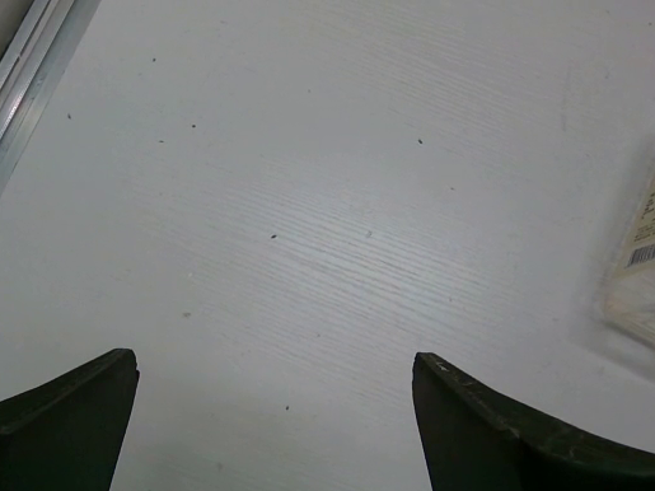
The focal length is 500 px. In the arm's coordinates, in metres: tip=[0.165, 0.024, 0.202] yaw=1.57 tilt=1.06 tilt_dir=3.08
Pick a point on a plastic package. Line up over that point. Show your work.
Plastic package: at (653, 300)
Spot straight below the gripper: (252, 380)
Error right in the image ≈ 0.263 m
Error up in the image ≈ 0.053 m
Image right, in the arm's axes = (cos(yaw), sin(yaw)) = (cos(1.57), sin(1.57)) = (0.001, 1.000)
Image up, in the arm's axes = (-sin(yaw), cos(yaw)) = (-1.000, 0.001)
Move = error right * image right + error up * image up = 0.263 * (0.001, 1.000) + 0.053 * (-1.000, 0.001) = (-0.053, 0.263) m
Target = tip + move = (0.165, 0.024) + (-0.053, 0.263) = (0.112, 0.287) m
Length of the move = sqrt((-0.053)^2 + 0.263^2) = 0.268 m
Lined up to begin with (within 0.02 m)? 0.268 >= 0.02, so no
